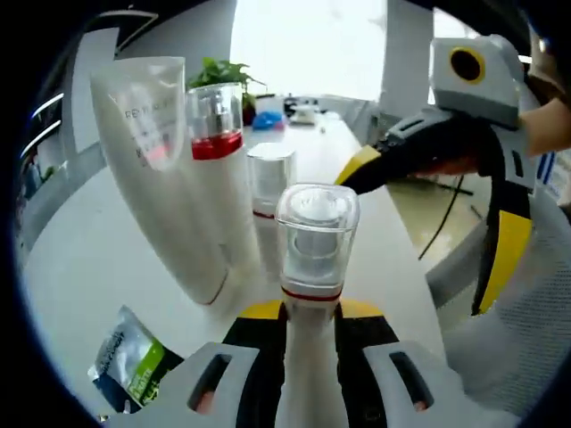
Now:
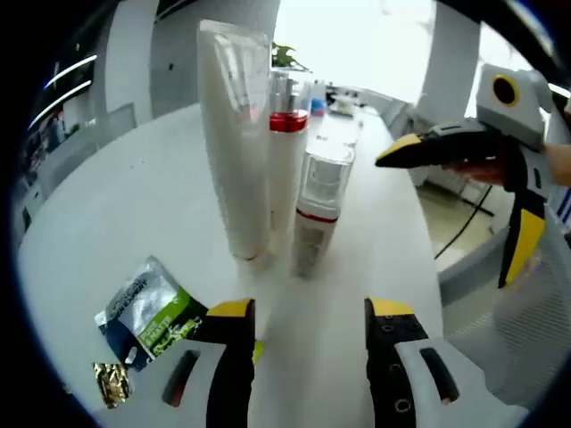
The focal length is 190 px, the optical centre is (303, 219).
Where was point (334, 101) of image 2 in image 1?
[294, 111]
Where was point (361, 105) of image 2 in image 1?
[322, 111]
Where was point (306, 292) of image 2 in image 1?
hidden
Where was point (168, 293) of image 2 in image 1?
[144, 345]
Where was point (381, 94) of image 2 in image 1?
[341, 97]
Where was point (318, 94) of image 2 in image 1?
[275, 108]
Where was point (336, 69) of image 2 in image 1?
[294, 80]
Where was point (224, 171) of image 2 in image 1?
[147, 220]
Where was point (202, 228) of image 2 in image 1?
[167, 271]
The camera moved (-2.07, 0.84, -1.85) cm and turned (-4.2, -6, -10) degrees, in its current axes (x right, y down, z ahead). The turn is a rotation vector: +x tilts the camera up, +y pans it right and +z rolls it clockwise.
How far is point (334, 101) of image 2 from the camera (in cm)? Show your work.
In image 1: (294, 111)
Lens distortion: too large to triangulate
Depth by eye ≈ 85.6 cm
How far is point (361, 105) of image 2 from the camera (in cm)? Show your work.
In image 1: (322, 111)
Lens distortion: too large to triangulate
Depth by eye ≈ 118.4 cm
